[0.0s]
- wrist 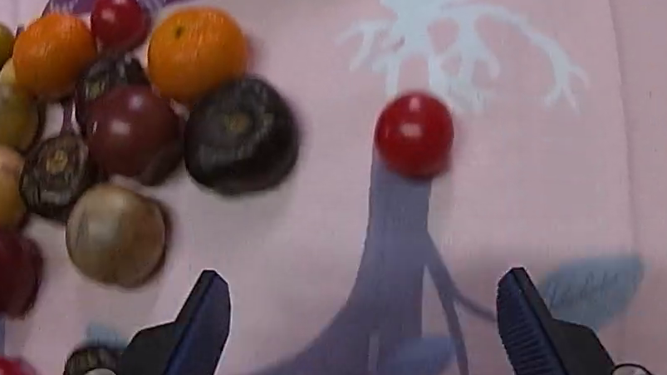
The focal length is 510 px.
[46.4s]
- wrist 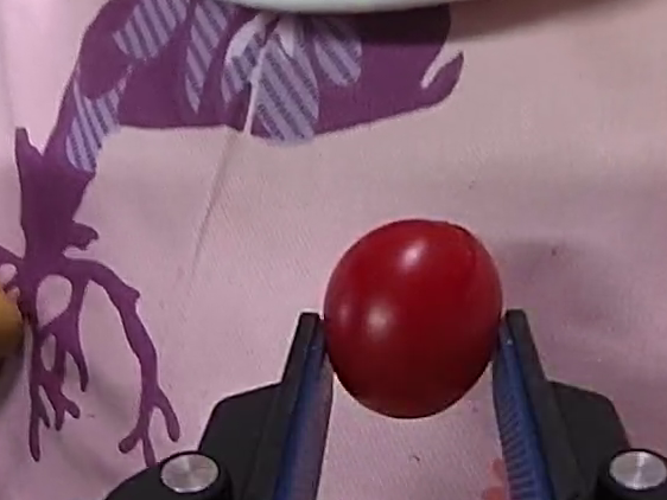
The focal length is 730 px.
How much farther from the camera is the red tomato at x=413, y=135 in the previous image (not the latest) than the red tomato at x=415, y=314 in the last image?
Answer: 6.8 cm.
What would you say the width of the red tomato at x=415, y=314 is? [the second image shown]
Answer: Approximately 2.8 cm.
